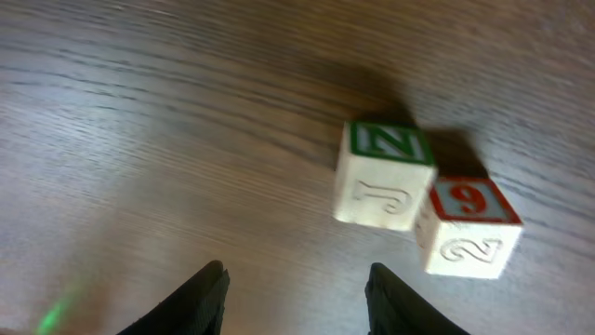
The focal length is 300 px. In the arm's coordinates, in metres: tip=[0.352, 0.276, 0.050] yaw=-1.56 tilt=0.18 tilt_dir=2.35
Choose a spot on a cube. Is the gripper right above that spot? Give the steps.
Cube: pixel (385, 167)
Going straight down, the gripper lands at: (311, 176)
Gap right in the image ~ 0.026 m
Gap up in the image ~ 0.026 m
Image right, in the arm's axes = (cos(yaw), sin(yaw)) = (cos(-1.56), sin(-1.56)) = (0.011, -1.000)
Image up, in the arm's axes = (-sin(yaw), cos(yaw)) = (1.000, 0.011)
Move = gap right * image right + gap up * image up = 0.026 * (0.011, -1.000) + 0.026 * (1.000, 0.011) = (0.026, -0.026) m
New position = tip + move = (0.352, 0.276) + (0.026, -0.026) = (0.378, 0.250) m
Length of the move = sqrt(0.026**2 + (-0.026)**2) = 0.037 m
Lined up (within 0.02 m)? 0.037 >= 0.02, so no
